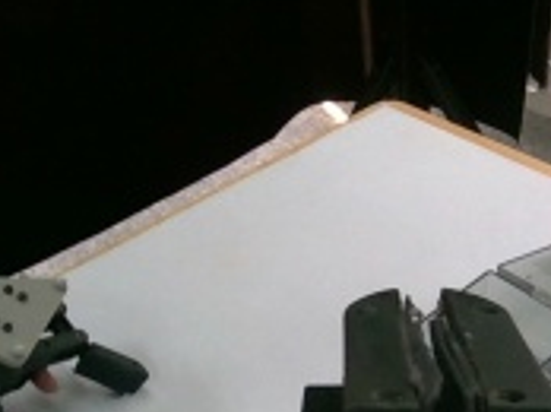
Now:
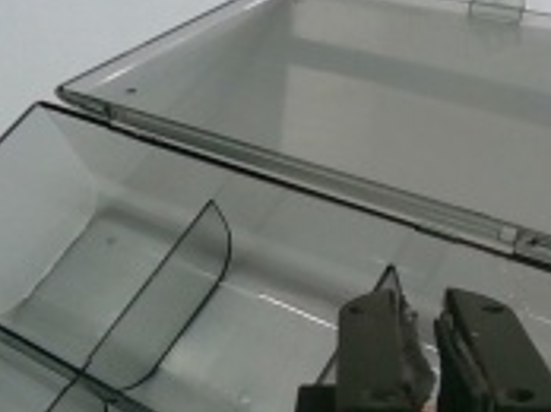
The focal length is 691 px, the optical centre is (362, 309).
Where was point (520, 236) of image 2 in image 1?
out of view
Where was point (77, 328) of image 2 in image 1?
hidden
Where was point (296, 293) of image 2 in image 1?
out of view
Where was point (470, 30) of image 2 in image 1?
out of view
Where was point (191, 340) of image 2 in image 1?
hidden
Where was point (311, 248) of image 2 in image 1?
out of view
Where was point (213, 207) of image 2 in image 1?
out of view
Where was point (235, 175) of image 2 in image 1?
out of view
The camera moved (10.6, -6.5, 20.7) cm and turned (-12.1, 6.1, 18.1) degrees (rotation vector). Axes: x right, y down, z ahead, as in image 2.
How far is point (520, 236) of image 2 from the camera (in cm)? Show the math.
Same point in image 1: out of view, so can't triangulate
Estimated depth ≈ 14.4 cm
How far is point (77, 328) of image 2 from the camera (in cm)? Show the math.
Same point in image 1: hidden, so can't triangulate
Estimated depth ≈ 21.2 cm
